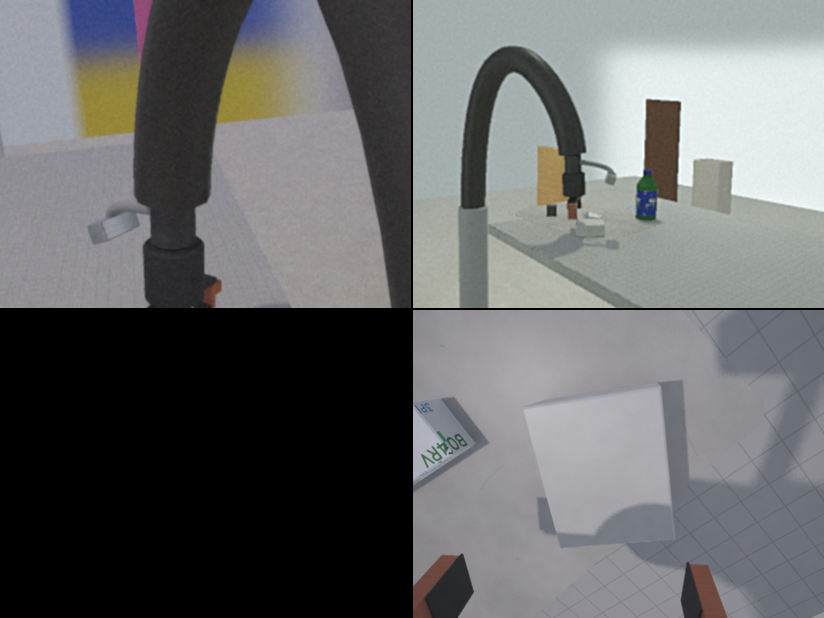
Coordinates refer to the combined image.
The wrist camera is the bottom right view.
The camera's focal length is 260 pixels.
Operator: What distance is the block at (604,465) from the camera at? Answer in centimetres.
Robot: around 11.9 cm
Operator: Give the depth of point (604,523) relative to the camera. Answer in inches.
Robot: around 5.1 in
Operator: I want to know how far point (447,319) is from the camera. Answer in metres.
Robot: around 0.131 m
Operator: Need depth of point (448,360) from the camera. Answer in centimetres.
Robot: around 13.8 cm
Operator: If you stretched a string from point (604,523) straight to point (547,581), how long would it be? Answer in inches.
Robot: around 3.5 in
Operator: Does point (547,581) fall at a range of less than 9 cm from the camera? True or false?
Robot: false
